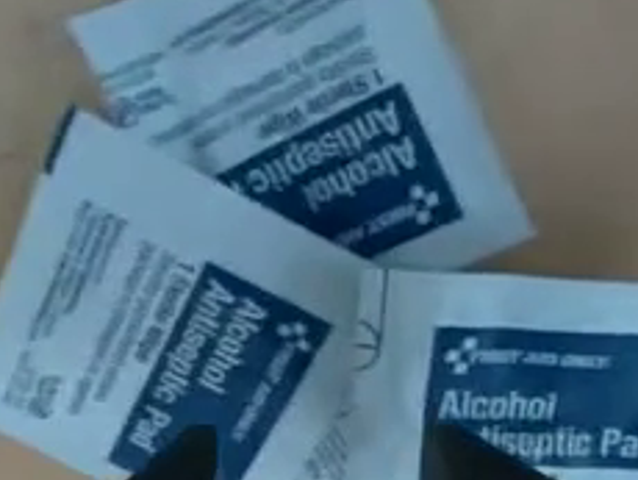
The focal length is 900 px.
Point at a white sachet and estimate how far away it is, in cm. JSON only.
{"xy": [276, 62], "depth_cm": 11.2}
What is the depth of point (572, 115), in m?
0.113
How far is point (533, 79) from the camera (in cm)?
11.2
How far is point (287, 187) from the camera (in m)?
0.115
